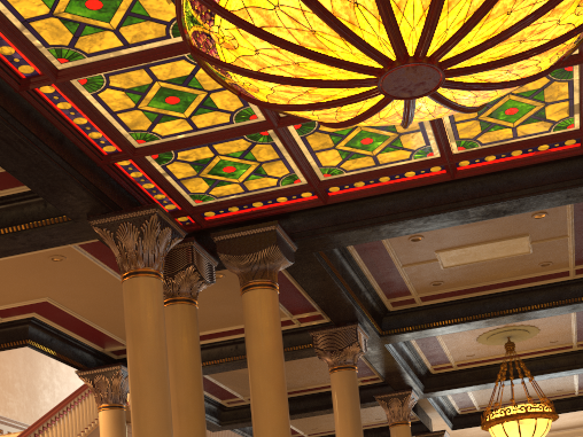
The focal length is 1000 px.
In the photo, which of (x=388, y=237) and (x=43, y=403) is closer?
(x=388, y=237)

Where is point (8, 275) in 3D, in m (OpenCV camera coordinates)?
(-3.01, 0.64, 11.18)

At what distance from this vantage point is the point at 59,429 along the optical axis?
16161 mm

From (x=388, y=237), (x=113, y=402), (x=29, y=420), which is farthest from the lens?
(x=29, y=420)

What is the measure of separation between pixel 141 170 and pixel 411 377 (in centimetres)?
782

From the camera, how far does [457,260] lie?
1190 cm

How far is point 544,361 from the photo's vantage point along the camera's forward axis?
16352mm

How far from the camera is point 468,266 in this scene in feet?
39.8

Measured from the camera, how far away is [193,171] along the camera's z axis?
926 cm

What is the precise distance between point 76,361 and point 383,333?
409 centimetres

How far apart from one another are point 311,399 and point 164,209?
8140 millimetres

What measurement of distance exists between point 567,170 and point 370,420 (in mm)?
11244

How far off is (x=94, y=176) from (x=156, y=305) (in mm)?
1190

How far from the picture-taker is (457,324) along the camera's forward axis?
1323cm

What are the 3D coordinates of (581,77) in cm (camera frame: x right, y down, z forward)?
(229, -111, 826)

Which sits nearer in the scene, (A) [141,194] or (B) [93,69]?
(B) [93,69]

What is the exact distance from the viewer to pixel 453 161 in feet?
30.7

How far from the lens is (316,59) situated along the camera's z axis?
6.81 m

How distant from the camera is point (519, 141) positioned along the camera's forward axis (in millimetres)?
9224

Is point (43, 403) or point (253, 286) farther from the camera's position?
point (43, 403)

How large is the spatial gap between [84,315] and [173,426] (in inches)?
139

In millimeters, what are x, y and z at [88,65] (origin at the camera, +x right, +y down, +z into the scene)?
(-1425, -1018, 7654)

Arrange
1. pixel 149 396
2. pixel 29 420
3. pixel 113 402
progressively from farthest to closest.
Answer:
pixel 29 420
pixel 113 402
pixel 149 396
